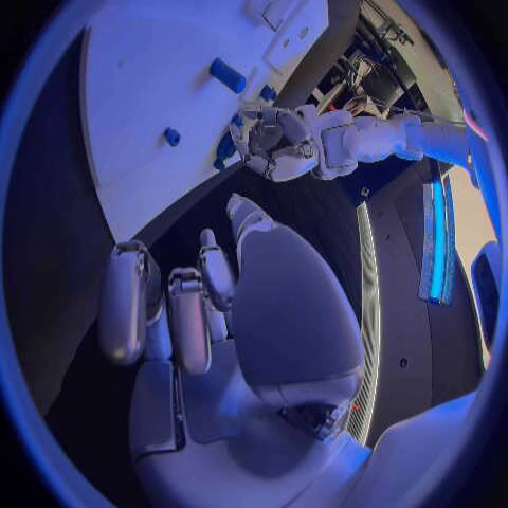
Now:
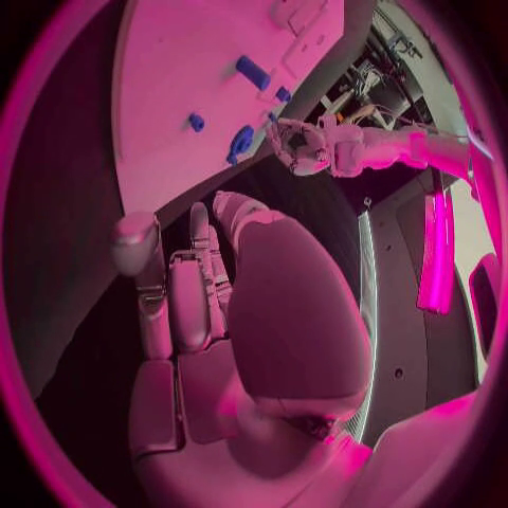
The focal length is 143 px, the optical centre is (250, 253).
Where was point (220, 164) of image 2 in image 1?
[208, 171]
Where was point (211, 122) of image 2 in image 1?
[188, 133]
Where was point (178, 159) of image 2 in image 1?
[160, 174]
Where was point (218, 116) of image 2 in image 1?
[197, 125]
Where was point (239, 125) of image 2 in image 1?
[221, 130]
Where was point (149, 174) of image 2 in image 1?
[131, 194]
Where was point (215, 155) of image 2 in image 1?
[197, 164]
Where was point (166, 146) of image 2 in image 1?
[145, 165]
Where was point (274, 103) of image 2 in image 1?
[259, 103]
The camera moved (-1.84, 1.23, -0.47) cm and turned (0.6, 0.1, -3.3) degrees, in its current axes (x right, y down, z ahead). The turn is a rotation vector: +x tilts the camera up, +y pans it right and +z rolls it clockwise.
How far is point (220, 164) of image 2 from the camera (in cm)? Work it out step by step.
Same point in image 1: (208, 171)
Lens distortion: too large to triangulate
Depth ≈ 28.8 cm
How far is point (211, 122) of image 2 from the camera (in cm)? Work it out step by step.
Same point in image 1: (188, 133)
Lens distortion: too large to triangulate
Depth ≈ 15.8 cm
